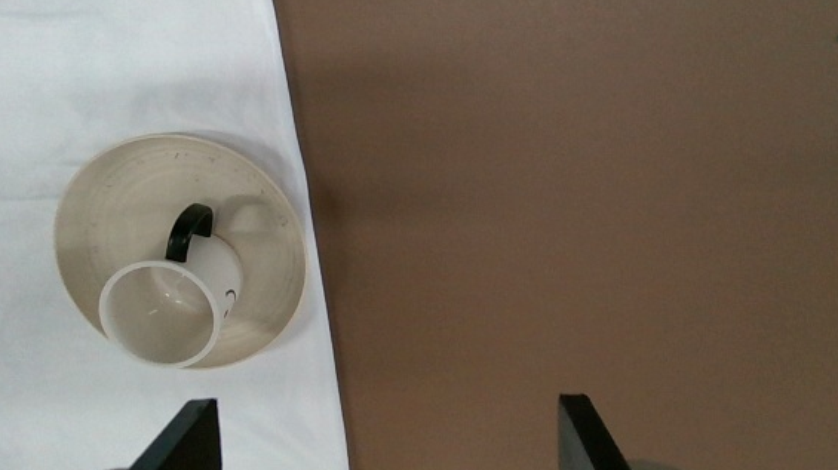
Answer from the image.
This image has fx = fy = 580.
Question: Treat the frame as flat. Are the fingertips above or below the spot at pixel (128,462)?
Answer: above

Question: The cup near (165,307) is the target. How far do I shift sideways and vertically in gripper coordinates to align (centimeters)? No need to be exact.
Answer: 23 centimetres to the left, 9 centimetres down

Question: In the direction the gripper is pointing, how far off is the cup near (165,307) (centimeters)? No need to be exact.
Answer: roughly 37 centimetres

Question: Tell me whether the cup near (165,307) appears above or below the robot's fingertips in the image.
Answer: above

